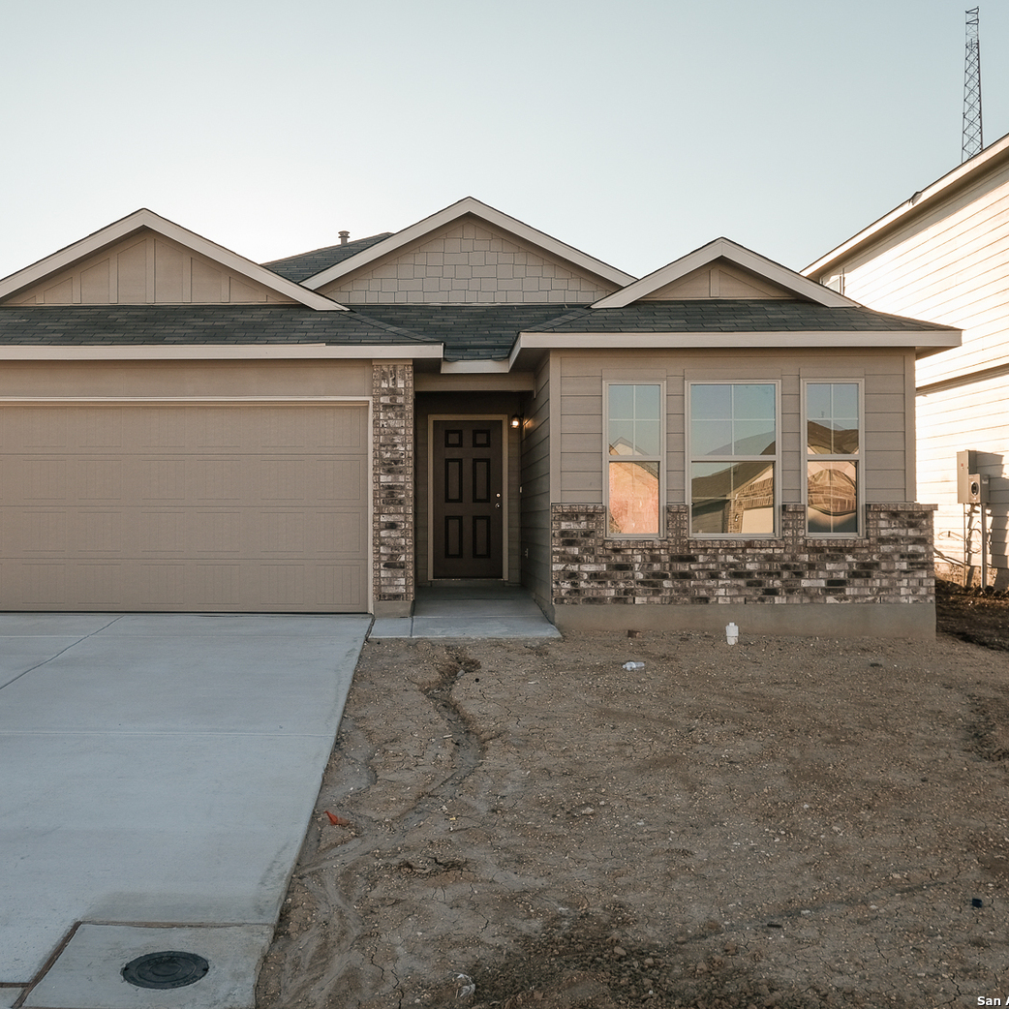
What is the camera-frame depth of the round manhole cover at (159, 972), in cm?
270.1
